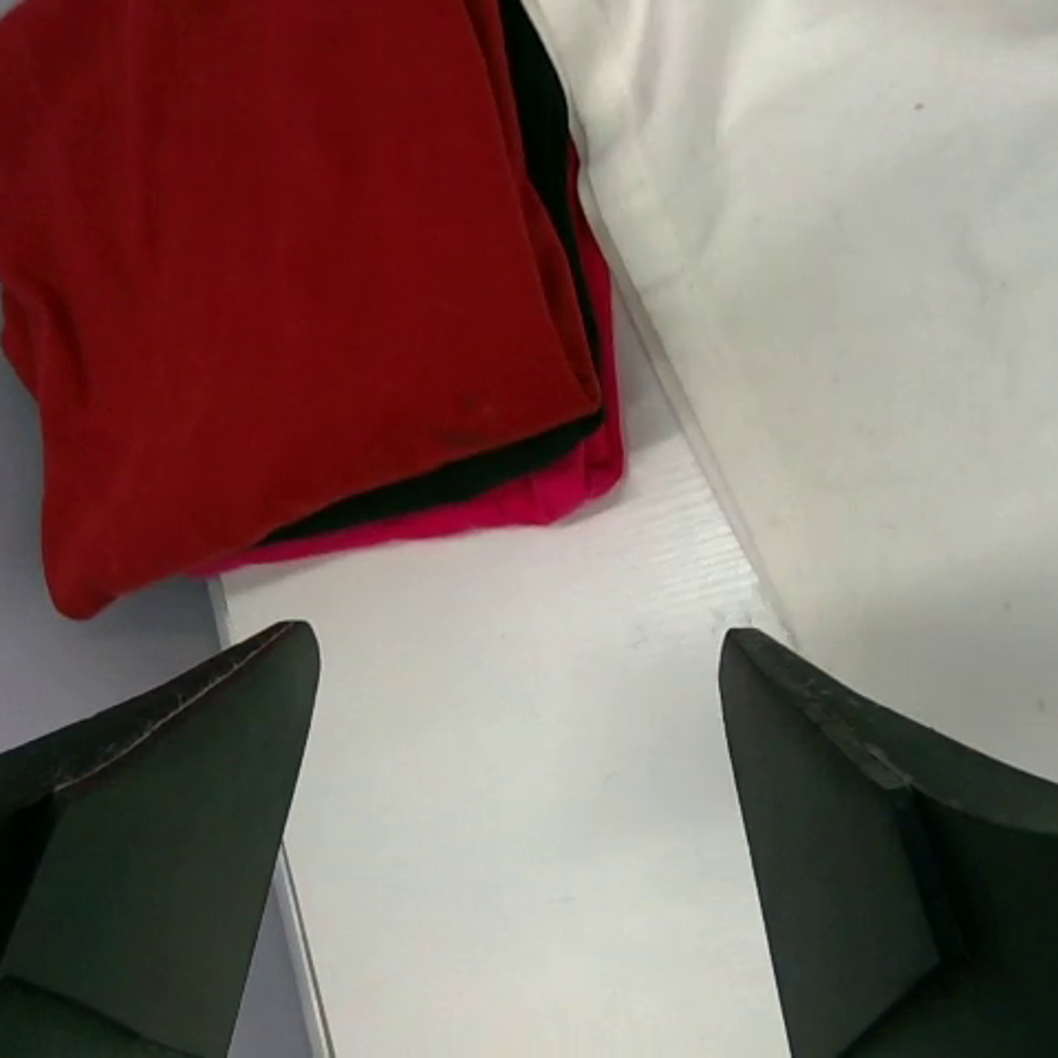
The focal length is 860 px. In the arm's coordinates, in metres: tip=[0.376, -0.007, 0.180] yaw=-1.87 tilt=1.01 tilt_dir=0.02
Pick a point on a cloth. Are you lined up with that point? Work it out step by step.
Cloth: pixel (289, 296)
Going straight down, the gripper lands at: (743, 614)
Gap right in the picture ≈ -0.130 m
Gap up in the picture ≈ 0.104 m
Picture right, in the arm's axes = (cos(yaw), sin(yaw)) = (cos(-1.87), sin(-1.87)) = (-0.295, -0.956)
Picture up, in the arm's axes = (-sin(yaw), cos(yaw)) = (0.956, -0.295)
Move = gap right × picture right + gap up × picture up = -0.130 × (-0.295, -0.956) + 0.104 × (0.956, -0.295) = (0.138, 0.094) m
Goal = tip + move = (0.376, -0.007) + (0.138, 0.094) = (0.514, 0.087) m
Distance to move = √(0.138² + 0.094²) = 0.167 m
Lined up (within 0.02 m)? 0.167 ≥ 0.02, so no
